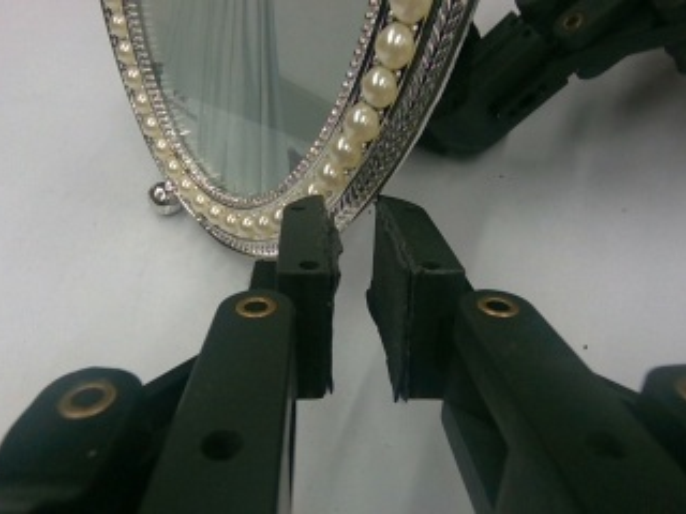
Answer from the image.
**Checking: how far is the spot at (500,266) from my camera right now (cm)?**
about 14.9 cm

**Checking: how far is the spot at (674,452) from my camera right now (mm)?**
about 58 mm

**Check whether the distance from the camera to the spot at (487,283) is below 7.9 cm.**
no

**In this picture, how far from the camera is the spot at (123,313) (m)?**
about 0.148 m

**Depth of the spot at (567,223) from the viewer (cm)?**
about 15.6 cm

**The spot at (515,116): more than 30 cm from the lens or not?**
no

